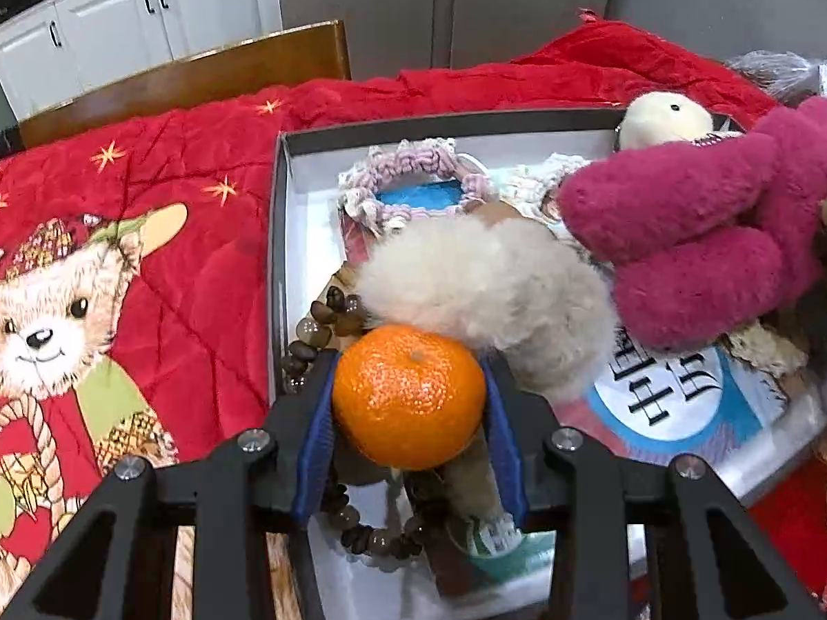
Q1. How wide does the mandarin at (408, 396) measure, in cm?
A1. About 3.6 centimetres, judging by the image.

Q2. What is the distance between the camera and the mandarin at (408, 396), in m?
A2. It's roughly 0.090 metres from the lens.

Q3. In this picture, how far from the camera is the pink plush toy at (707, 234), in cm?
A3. Its depth is about 13.4 centimetres.

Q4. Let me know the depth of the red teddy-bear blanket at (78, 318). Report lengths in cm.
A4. Approximately 16.5 centimetres.

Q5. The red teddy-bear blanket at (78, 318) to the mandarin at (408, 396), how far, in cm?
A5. Looks like 18.4 centimetres.

